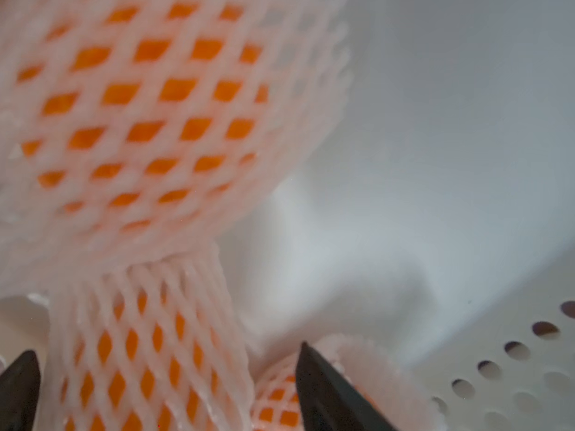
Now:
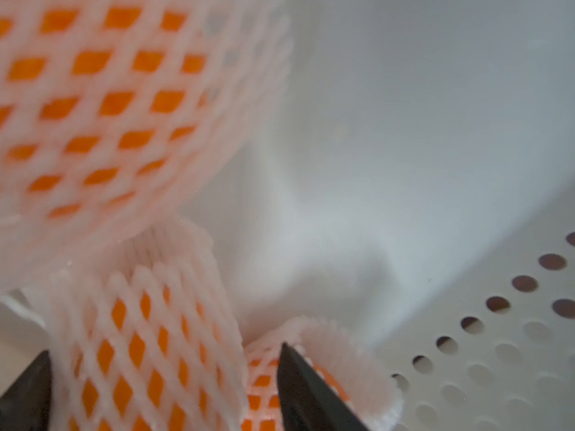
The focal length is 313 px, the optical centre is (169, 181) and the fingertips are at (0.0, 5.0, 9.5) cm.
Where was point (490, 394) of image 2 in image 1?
[537, 422]
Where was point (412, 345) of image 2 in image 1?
[451, 367]
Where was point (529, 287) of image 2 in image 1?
out of view
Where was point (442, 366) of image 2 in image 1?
[483, 391]
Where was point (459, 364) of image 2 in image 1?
[503, 391]
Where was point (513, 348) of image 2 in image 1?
[563, 376]
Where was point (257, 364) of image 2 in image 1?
[274, 378]
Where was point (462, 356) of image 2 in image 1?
[506, 382]
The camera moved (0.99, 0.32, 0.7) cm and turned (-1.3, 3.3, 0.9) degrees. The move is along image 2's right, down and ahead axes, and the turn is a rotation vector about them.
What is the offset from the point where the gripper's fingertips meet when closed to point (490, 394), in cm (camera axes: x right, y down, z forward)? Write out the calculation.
Same point in image 1: (537, 422)
Lens distortion: small
Corrected for the turn = (537, 422) rotated by (1.3, -3.3, -0.9) degrees = (495, 391)
Shift in x = 495 - 490 = 5 px, too small to triangulate
Depth ≈ 13.2 cm
Right of the camera ≈ 13.6 cm
Down from the camera ≈ 8.4 cm
From the fingertips = (right, down, depth) - fingertips = (13.6, 8.4, 13.2) - (0.0, 5.0, 9.5) = (13.6, 3.4, 3.7) cm
Between the fingers? no
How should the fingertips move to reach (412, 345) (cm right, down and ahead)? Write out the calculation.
Same point in image 1: (451, 367)
Lens distortion: small
Corrected for the turn = (451, 367) rotated by (1.3, -3.3, -0.9) degrees = (419, 345)
Shift in x = 419 - 412 = 7 px, too small to triangulate
Depth ≈ 15.6 cm
Right of the camera ≈ 12.2 cm
Down from the camera ≈ 7.7 cm
From the fingertips = (right, down, depth) - fingertips = (12.2, 7.7, 15.6) - (0.0, 5.0, 9.5) = (12.2, 2.7, 6.1) cm
Between the fingers? no
